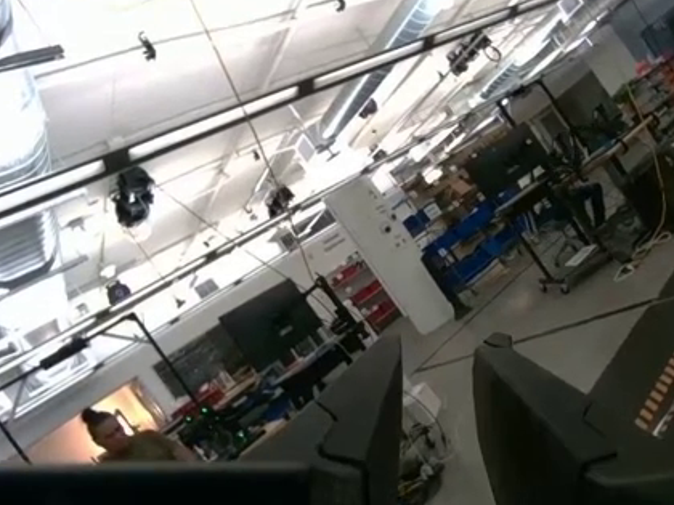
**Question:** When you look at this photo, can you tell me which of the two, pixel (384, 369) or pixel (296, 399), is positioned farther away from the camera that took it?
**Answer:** pixel (296, 399)

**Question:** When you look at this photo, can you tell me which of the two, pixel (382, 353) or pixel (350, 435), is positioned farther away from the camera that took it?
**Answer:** pixel (382, 353)

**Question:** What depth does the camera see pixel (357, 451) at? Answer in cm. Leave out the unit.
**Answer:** 6.2

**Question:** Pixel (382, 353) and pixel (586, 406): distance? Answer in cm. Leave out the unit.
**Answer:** 3.6

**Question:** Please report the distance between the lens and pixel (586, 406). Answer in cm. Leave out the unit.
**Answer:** 6.9

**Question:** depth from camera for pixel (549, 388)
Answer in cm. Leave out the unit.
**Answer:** 7.5

